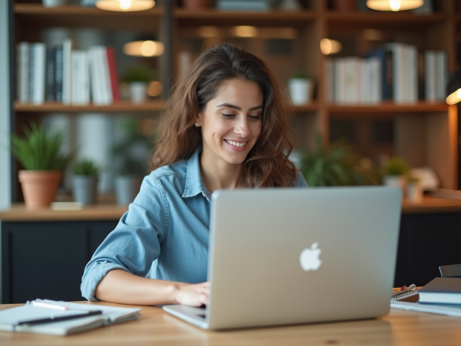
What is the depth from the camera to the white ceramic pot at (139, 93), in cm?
318.2
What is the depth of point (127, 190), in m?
3.049
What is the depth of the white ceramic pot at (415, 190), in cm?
321.3
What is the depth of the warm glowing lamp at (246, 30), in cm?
350.8
